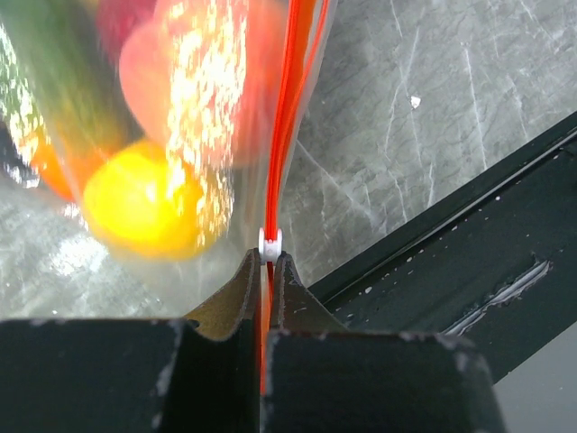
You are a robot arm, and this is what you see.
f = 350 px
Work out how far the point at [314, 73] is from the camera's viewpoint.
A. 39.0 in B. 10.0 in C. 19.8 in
B
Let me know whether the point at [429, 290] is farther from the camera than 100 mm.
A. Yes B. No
A
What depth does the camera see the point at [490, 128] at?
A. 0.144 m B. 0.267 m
B
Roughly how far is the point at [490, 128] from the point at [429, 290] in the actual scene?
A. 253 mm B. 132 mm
B
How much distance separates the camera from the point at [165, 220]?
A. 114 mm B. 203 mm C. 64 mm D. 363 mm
B
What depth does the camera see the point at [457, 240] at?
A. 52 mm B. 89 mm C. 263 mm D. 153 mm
C
